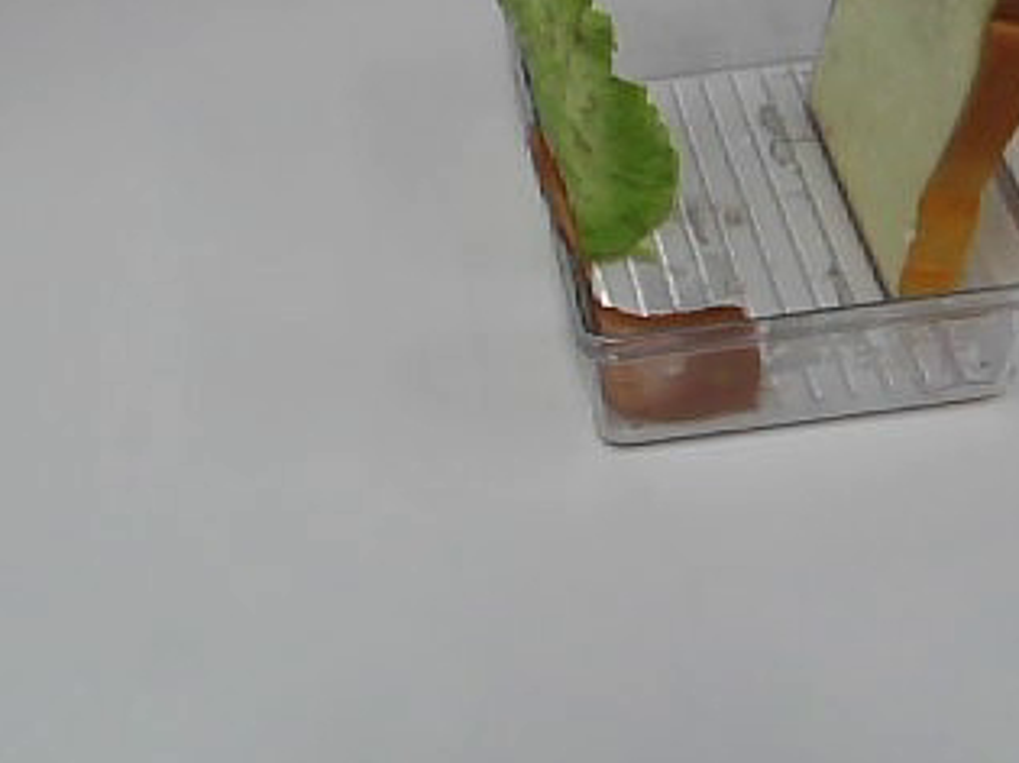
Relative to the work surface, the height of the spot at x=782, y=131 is 0.0 in.
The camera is 14.0 in above the work surface.
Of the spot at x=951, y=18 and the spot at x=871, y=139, the spot at x=951, y=18 is higher.
